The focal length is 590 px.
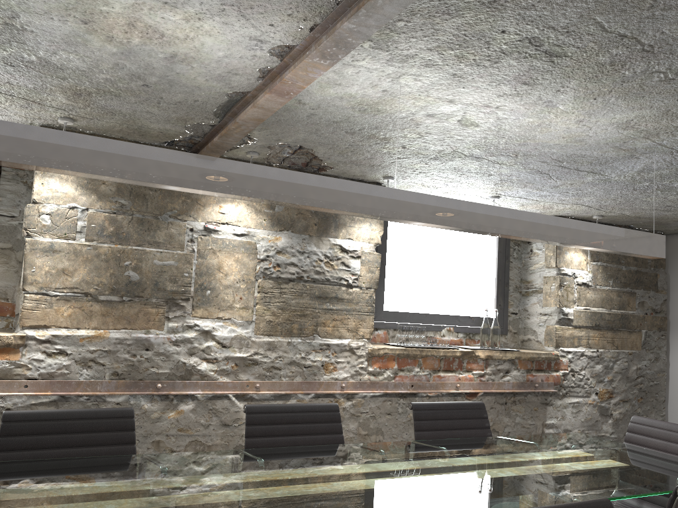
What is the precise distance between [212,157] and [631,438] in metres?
2.52

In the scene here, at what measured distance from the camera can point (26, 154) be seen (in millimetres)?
1627

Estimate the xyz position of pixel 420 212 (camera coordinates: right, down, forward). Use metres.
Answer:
(0.31, -0.16, 2.21)

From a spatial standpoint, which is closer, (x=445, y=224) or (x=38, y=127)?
(x=38, y=127)

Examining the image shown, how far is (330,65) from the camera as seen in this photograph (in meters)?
1.89

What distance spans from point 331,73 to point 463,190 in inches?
79.8

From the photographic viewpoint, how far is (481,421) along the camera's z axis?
124 inches

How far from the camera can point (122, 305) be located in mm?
3151

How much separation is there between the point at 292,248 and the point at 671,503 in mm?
2391

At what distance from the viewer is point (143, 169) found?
1765 mm

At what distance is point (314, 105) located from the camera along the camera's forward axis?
2.52 m

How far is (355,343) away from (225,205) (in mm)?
1197

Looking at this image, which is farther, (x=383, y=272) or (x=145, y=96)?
(x=383, y=272)

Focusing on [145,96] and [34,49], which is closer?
[34,49]

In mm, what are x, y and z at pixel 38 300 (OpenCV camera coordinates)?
(-1524, 236, 2974)

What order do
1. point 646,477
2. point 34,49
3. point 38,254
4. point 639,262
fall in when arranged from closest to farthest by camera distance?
point 34,49
point 646,477
point 38,254
point 639,262

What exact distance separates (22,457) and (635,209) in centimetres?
407

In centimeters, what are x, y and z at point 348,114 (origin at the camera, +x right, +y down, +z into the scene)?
(4, -62, 260)

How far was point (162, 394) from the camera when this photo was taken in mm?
3147

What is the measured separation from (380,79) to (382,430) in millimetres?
2418

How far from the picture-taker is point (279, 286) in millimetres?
3558

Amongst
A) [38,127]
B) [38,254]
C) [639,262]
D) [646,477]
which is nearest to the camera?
[38,127]

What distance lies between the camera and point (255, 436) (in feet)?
8.52
